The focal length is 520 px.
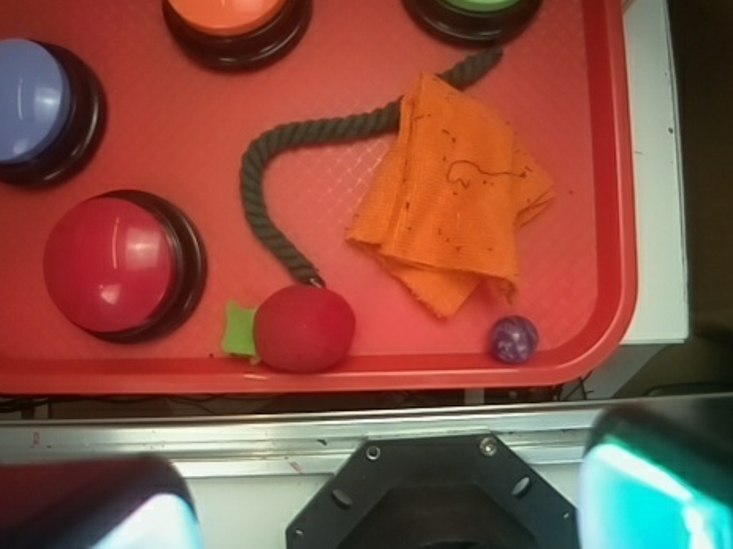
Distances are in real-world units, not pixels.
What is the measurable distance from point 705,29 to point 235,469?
40.4 centimetres

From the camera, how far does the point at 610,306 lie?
0.289 m

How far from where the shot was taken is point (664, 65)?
0.316 metres

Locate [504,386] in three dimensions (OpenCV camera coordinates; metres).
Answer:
(0.076, 0.062, 0.284)

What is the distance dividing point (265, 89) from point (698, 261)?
31.9 centimetres

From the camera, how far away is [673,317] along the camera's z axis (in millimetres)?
299

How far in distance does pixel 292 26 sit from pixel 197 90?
2.65 inches

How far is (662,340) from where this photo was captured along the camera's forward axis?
0.981 ft

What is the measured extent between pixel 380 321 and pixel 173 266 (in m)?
0.116

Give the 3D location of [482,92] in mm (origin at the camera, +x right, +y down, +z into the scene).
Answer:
(69, -109, 312)

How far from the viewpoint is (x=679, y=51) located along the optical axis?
341 mm

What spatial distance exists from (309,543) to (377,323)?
4.78 inches

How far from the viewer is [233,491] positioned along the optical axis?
0.286m

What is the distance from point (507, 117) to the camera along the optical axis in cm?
31.1

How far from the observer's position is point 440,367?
0.287 meters

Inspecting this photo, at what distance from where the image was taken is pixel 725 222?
0.334 m

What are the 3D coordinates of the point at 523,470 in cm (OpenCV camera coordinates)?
(8.1, 10.1, 26.0)

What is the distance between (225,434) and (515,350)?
0.536 feet
